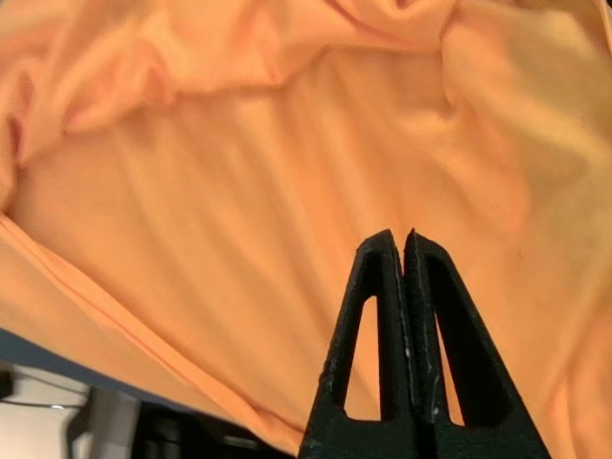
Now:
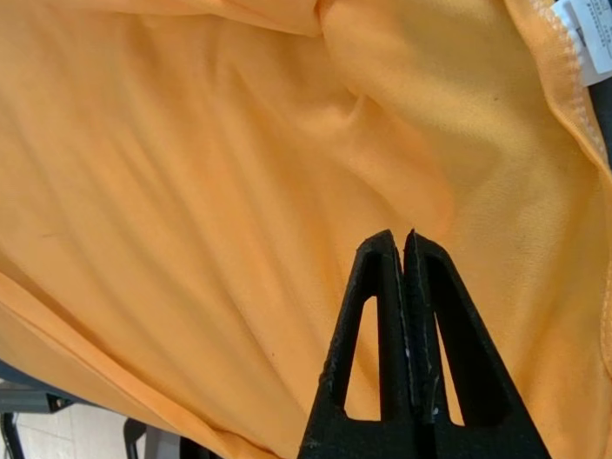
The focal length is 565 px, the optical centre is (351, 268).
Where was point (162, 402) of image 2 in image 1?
[207, 381]
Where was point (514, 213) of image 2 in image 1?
[588, 215]
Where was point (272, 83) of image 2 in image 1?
[375, 87]
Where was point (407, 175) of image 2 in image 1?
[492, 177]
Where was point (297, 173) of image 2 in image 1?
[386, 168]
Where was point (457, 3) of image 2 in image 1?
[565, 39]
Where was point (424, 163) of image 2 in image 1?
[510, 169]
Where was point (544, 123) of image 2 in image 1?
out of view
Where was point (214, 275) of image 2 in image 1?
[289, 255]
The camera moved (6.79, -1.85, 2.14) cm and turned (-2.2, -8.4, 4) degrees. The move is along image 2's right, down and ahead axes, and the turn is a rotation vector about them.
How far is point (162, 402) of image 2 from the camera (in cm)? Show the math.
Same point in image 1: (207, 381)
Lens distortion: small
Corrected for the turn = (207, 381) rotated by (2.2, 8.4, -4) degrees = (300, 363)
Parallax in x = 300 - 162 = 138 px
Pixels from centre = 300 - 351 = -51 px
Depth = (focal length * move right - pixels from centre * move ahead) / parallax = (565 * 6.79 - (-51) * 2.14) / 138 = (3836.35 - (-109.14)) / 138 = 3945.49 / 138 = 28.6 cm
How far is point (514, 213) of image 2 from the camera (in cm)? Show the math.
Same point in image 1: (588, 215)
Lens distortion: small
Corrected for the turn = (588, 215) rotated by (2.2, 8.4, -4) degrees = (689, 167)
Parallax in x = 689 - 514 = 175 px
Pixels from centre = 689 - 351 = 338 px
Depth = (focal length * move right - pixels from centre * move ahead) / parallax = (565 * 6.79 - 338 * 2.14) / 175 = (3836.35 - 723.32) / 175 = 3113.03 / 175 = 17.8 cm
